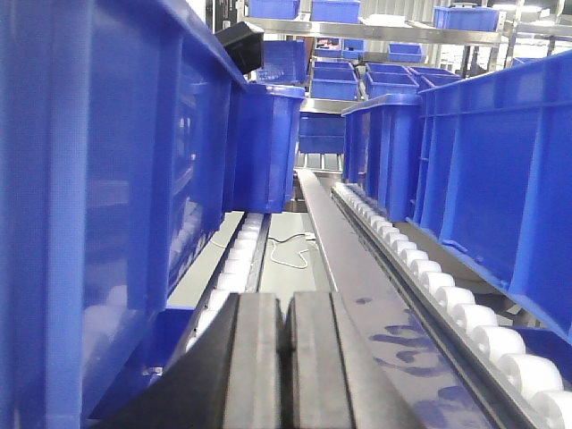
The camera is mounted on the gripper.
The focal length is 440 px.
Compare the depth of the surface at x=13, y=323 and the surface at x=376, y=196; which is closer to the camera?
a: the surface at x=376, y=196
b: the surface at x=13, y=323
=> b
Would the surface at x=259, y=204 be more than 1000 mm from the camera in this shot?
a: Yes
b: No
=> b
What's the depth to the surface at x=75, y=79?
a: 132 mm
b: 20 mm
c: 71 mm
d: 38 mm
=> a
Depth to the surface at x=201, y=164, please.
a: 704 mm
b: 342 mm
=> b
Is the surface at x=378, y=189 nearer the camera than the surface at x=278, y=92, or is it the reverse?
a: the surface at x=278, y=92
b: the surface at x=378, y=189
=> a
Estimate the distance that separates the surface at x=13, y=323 and the surface at x=378, y=189.
a: 546 mm
b: 335 mm
=> a
From the surface at x=376, y=196, how far is the surface at x=201, y=164?
a: 161 mm
b: 108 mm
c: 361 mm
d: 241 mm
=> c
